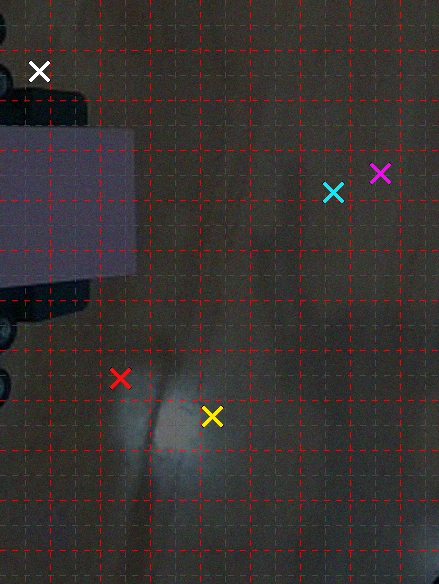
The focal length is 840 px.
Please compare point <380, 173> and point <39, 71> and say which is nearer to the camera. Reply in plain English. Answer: Between point <380, 173> and point <39, 71>, the one closer to the camera is point <39, 71>.
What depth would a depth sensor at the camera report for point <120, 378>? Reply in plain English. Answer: The camera sees point <120, 378> at a depth of 11.0 inches.
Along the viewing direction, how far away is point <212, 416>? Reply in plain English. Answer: Point <212, 416> lies at roughly 11.9 inches from the camera.
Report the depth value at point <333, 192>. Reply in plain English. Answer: The photo places point <333, 192> at a depth of 12.6 inches.
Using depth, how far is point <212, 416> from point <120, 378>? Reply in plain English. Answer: The straight-line distance between point <212, 416> and point <120, 378> is 1.5 inches.
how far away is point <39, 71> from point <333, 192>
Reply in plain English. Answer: Between point <333, 192> and point <39, 71>, the distance is 4.9 inches.
